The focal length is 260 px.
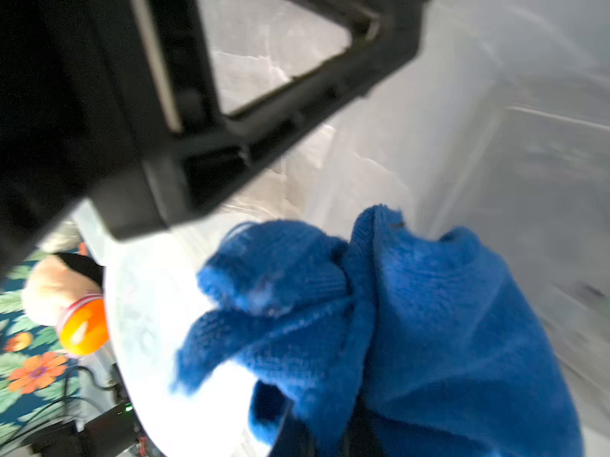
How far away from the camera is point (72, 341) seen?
0.404 metres

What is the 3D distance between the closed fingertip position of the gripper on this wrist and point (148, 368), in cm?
15.3

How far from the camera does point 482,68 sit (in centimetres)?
12.1

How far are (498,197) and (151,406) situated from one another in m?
0.251

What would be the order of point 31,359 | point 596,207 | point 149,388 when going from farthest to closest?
1. point 31,359
2. point 149,388
3. point 596,207

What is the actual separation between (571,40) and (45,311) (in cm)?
63.6

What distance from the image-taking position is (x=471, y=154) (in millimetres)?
128

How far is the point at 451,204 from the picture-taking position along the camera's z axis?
13.7 cm

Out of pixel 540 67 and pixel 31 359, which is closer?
pixel 540 67

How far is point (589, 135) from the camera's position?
0.102 meters

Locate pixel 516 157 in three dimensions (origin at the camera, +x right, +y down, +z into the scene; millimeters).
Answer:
(103, -32, 118)

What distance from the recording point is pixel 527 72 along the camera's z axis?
111 mm

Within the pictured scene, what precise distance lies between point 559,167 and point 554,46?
50mm

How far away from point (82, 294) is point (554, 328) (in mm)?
571

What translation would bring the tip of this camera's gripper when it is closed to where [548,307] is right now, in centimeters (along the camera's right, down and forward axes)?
(11.2, -1.3, 2.2)

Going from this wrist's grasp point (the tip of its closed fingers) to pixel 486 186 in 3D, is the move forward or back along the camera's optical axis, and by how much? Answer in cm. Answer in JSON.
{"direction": "forward", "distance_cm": 3.0}

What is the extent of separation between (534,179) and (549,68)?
46 mm

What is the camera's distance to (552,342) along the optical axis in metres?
0.119

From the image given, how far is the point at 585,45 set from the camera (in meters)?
0.099

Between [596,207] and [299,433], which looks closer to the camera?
[299,433]

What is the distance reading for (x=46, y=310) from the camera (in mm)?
421

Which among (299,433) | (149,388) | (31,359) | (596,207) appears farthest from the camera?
(31,359)

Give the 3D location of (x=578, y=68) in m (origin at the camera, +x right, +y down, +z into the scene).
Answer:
(0.117, -0.064, 0.101)

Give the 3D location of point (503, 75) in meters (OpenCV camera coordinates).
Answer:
(0.096, -0.069, 0.117)

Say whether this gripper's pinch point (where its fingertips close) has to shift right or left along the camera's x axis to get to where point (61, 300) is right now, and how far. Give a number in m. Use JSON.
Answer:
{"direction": "left", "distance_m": 0.380}

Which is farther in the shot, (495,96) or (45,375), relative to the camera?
(45,375)

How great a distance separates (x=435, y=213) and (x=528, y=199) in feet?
0.136
